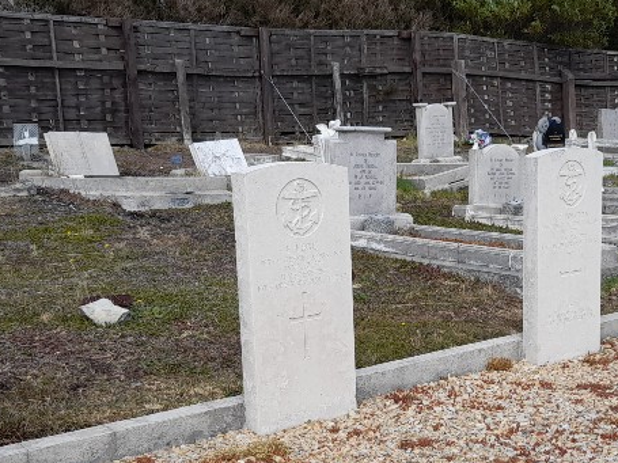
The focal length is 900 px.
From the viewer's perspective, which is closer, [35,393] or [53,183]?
[35,393]

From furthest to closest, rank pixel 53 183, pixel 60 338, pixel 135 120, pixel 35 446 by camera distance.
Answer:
pixel 135 120 > pixel 53 183 > pixel 60 338 > pixel 35 446

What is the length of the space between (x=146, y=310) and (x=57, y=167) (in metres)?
8.86

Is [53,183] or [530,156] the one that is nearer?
[530,156]

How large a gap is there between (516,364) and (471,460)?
6.83 ft

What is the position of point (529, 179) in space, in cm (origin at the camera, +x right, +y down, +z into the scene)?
(164, -38, 665)

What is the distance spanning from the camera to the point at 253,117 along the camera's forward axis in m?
23.9

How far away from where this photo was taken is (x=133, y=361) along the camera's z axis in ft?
22.3

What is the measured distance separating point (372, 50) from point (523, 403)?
69.1 feet

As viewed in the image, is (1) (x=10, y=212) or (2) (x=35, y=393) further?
(1) (x=10, y=212)

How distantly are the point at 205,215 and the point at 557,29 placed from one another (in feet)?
75.2

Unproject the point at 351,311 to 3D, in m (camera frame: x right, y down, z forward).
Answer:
(0.27, 0.51, 5.72)

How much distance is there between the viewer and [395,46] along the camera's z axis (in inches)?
1029

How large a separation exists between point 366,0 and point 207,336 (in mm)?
24370

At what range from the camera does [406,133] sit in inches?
1027

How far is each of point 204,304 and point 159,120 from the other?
1492cm

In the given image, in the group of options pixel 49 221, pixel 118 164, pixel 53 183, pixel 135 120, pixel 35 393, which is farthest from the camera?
pixel 135 120

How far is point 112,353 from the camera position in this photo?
23.0 feet

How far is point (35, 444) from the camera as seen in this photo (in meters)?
4.89

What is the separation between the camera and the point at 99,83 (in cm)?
2216

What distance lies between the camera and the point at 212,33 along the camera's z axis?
927 inches

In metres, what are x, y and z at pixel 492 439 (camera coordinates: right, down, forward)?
(1.07, 1.21, 5.10)

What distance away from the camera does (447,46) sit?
26.8 m
